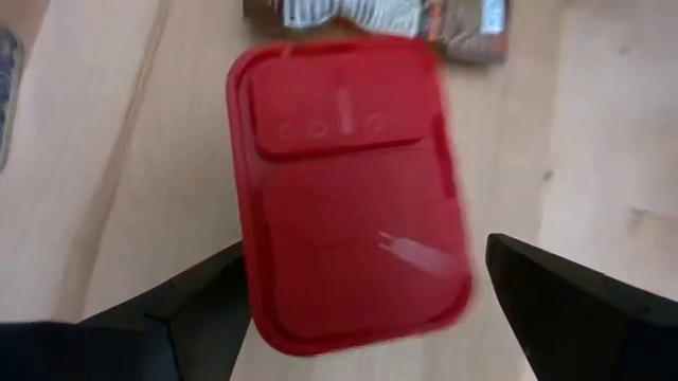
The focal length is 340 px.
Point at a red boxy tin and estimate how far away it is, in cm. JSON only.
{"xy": [350, 191], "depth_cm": 6.9}
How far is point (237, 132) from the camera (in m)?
0.069
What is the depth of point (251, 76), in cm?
6.9
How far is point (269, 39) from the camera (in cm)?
15.6
